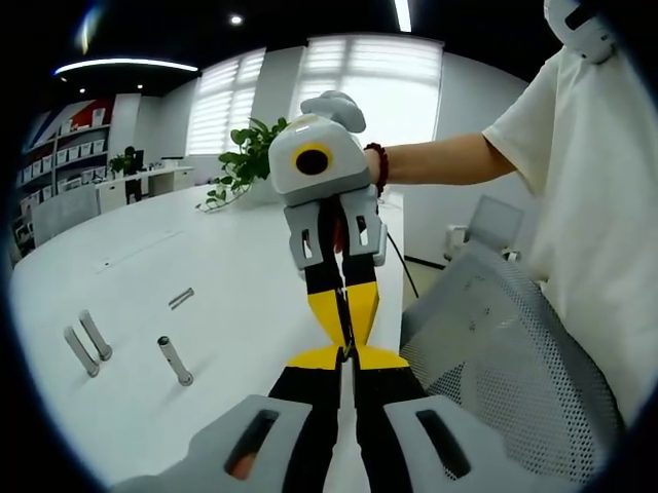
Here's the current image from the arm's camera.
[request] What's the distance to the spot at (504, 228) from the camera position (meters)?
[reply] 1.450 m
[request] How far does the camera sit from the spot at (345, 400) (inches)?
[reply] 7.1 in
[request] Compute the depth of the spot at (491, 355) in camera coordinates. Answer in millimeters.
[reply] 168 mm
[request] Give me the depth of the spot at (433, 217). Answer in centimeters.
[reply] 220.7 cm
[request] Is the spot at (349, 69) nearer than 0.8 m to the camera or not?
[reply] no
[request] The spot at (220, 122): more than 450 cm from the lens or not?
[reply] no
